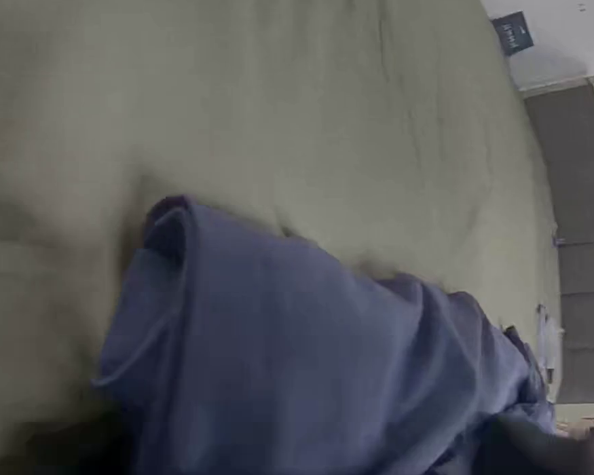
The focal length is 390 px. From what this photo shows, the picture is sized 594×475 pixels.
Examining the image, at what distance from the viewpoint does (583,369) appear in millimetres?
840

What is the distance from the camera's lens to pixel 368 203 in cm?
19.7

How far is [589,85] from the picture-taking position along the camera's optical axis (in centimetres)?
109.6

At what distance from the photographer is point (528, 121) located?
3.831ft

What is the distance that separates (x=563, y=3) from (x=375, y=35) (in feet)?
4.003

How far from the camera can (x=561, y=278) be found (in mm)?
966

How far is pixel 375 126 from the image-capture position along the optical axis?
8.43 inches

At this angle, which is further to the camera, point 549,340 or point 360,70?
point 549,340

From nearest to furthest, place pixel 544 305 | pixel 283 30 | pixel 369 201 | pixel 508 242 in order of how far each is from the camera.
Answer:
pixel 283 30, pixel 369 201, pixel 508 242, pixel 544 305

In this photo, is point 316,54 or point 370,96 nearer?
point 316,54

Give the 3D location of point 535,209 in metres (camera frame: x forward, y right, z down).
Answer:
(0.841, 0.592, -0.075)

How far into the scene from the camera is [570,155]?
1068 millimetres

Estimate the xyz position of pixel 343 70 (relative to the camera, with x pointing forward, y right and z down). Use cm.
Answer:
(19.5, 2.4, -9.0)

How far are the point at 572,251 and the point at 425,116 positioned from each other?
39.63 inches

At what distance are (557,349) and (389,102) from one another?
969 mm

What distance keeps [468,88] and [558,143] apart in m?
0.961

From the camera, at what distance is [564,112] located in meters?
1.126

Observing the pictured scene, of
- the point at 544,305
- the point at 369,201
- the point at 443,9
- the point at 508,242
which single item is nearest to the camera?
the point at 369,201

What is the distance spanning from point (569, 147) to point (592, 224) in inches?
11.60

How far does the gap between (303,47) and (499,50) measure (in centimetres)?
112.5

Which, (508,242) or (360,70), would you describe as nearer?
(360,70)

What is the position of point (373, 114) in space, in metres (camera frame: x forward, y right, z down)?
(0.214, 0.044, -0.072)

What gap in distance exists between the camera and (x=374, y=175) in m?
0.206
